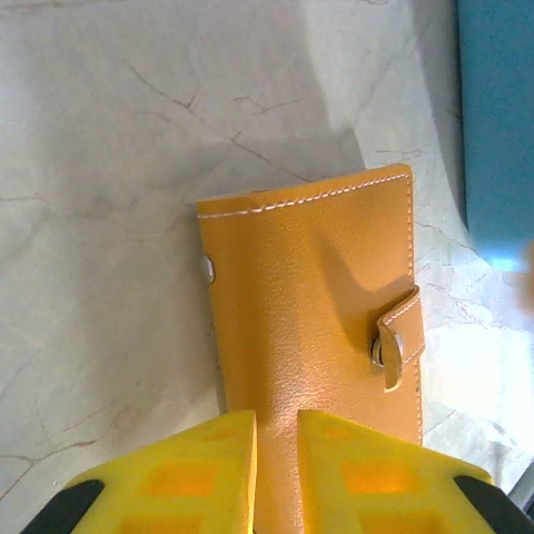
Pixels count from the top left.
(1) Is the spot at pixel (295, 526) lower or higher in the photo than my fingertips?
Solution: lower
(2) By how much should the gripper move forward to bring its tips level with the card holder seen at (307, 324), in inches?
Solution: ~0.9 inches
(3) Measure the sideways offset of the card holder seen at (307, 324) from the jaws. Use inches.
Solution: 0.3 inches right
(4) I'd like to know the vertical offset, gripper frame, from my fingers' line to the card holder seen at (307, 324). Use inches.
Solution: 0.5 inches up
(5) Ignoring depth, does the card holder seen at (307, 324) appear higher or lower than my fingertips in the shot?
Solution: higher
